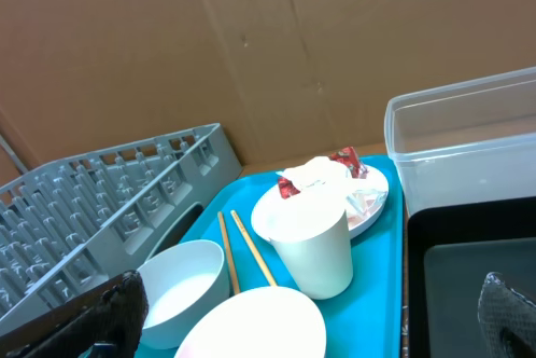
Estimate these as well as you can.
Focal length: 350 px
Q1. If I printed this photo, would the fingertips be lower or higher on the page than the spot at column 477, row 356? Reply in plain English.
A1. The fingertips are higher in the photo.

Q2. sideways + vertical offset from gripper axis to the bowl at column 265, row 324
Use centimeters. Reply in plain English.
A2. To line the gripper up with the bowl at column 265, row 324 in its own frame, it should move 4.2 centimeters to the left and 18.8 centimeters down.

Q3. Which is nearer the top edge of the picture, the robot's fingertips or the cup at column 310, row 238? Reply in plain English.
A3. The cup at column 310, row 238 is nearer the top of the picture than the robot's fingertips.

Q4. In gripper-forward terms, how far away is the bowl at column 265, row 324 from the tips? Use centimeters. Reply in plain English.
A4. Only counting the approach direction, the bowl at column 265, row 324 is forward of the fingertip plane by 15.0 centimeters.

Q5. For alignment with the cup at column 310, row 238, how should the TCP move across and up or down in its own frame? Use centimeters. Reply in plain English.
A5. The alignment correction needed for the cup at column 310, row 238 in gripper coordinates is 0.2 centimeters to the left and 11.3 centimeters down.

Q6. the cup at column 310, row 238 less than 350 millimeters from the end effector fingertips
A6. yep

